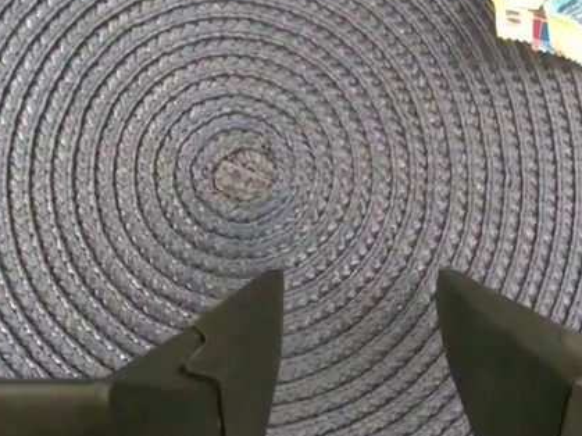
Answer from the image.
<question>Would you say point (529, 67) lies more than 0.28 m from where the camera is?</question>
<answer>No</answer>
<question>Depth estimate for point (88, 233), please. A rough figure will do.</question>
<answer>~12 cm</answer>
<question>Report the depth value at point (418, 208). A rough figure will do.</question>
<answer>~12 cm</answer>
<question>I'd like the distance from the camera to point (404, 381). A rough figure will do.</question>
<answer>~12 cm</answer>
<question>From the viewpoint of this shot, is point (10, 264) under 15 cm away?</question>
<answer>Yes</answer>
